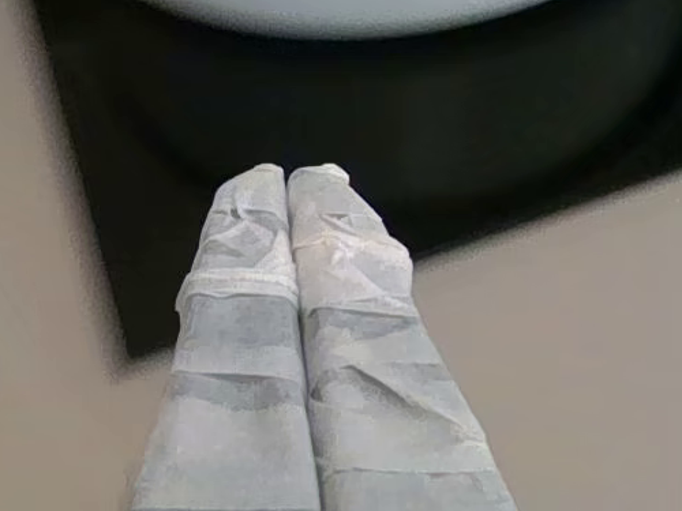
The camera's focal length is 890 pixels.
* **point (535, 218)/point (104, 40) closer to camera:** Point (535, 218).
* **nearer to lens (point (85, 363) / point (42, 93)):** Point (85, 363).
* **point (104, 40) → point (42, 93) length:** 1.4 inches.
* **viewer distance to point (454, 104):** 13.5 inches.
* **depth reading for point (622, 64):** 13.6 inches.
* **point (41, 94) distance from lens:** 14.2 inches.
